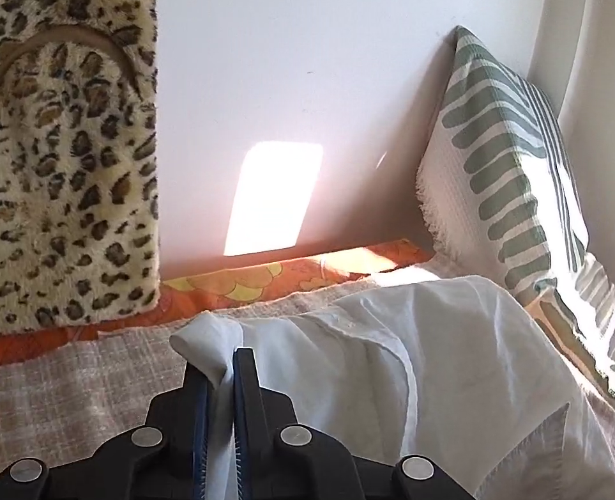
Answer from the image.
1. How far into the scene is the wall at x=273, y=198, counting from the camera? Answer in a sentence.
The depth is 61.6 cm.
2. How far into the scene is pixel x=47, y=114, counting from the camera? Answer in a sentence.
The depth is 26.7 cm.
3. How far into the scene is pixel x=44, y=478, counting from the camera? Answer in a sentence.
The depth is 5.1 cm.
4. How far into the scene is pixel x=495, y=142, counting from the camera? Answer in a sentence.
The depth is 66.8 cm.
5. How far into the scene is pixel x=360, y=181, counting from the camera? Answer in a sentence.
The depth is 72.6 cm.
